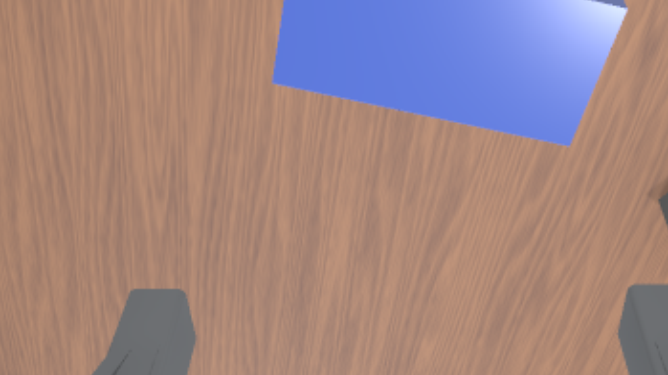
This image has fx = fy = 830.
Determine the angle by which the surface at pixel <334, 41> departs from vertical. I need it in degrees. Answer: 90
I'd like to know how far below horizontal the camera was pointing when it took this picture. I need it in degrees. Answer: 54
